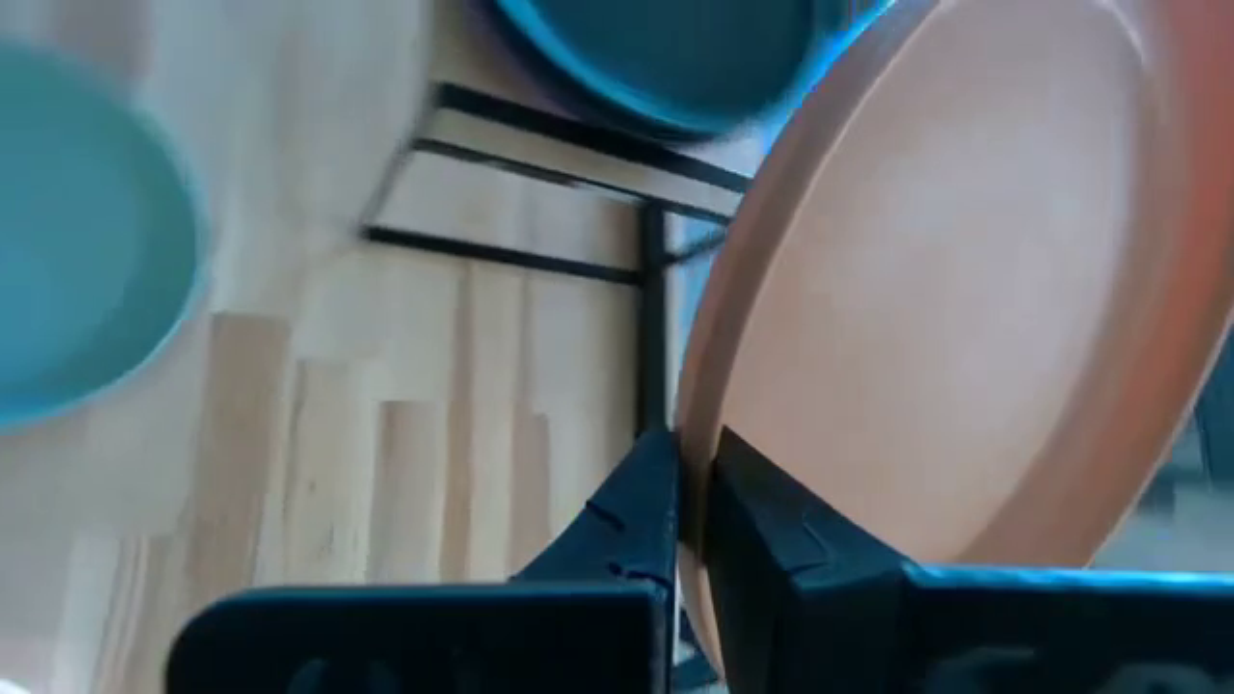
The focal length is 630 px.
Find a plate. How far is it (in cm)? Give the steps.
Location: (101, 224)
Endpoints: (101, 85), (101, 390)
Size in the image = 390 - 85 = 305 px
Real size ≈ 15.3 cm
Depth = focal length × real size / size in the image = 630 × 15.3 / 305 = 31.6 cm
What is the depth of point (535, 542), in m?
0.424
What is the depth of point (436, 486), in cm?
39.3
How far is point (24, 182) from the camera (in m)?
0.303
